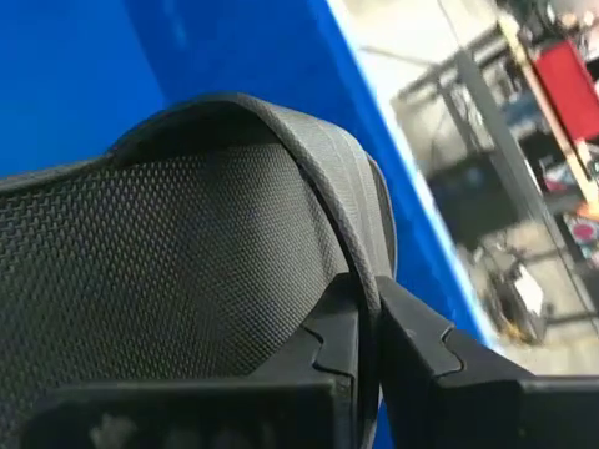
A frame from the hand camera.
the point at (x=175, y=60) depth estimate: 360 mm
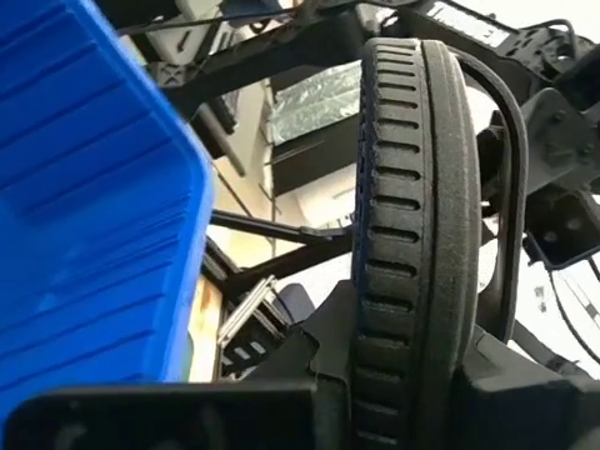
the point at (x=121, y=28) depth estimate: 783 mm
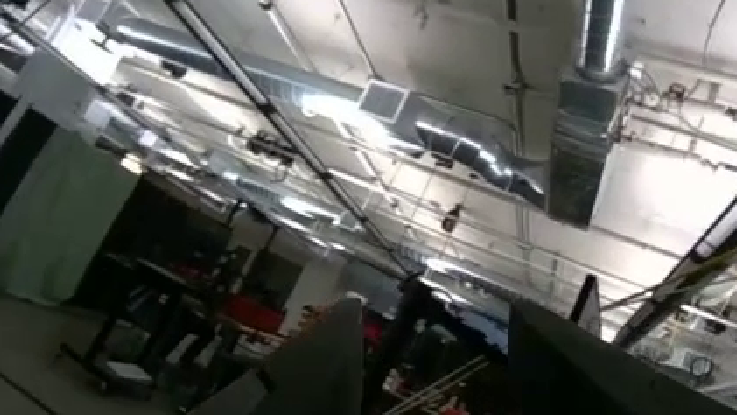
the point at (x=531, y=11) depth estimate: 2338 mm
